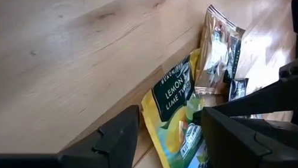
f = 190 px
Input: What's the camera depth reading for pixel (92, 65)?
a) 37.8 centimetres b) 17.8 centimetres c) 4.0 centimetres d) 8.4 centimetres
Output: d
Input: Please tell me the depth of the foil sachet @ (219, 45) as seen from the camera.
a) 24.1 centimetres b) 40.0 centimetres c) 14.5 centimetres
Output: c
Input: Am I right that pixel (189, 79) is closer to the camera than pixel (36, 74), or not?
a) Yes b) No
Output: b
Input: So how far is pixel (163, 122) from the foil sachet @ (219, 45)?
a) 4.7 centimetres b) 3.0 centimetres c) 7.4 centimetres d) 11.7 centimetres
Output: c
